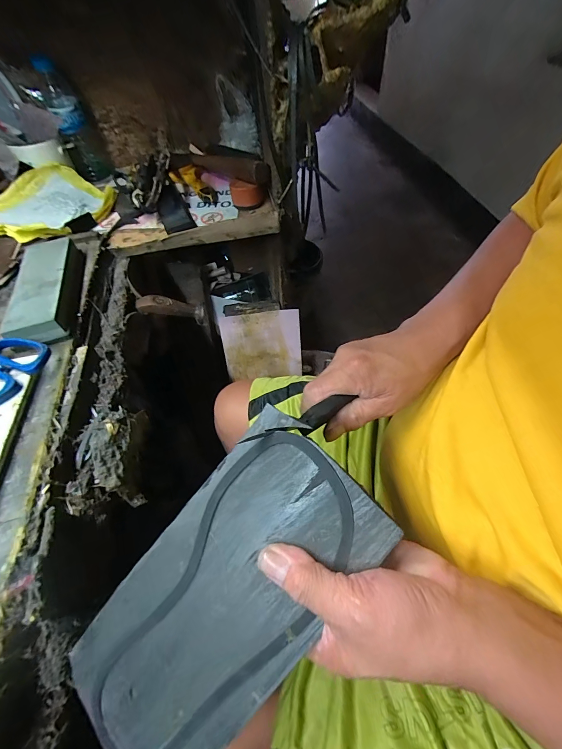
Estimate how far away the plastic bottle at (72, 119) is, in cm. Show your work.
Edge pixels: (39, 55), (102, 182)
True size ≈ 26.5 cm
Size in pixels = √((102 - 39)² + (182 - 55)²) = 142 px
Focal length ≈ 330 px
Distance = focal length · true size / size in pixels = 330 · 26.5 / 142 = 61.6 cm
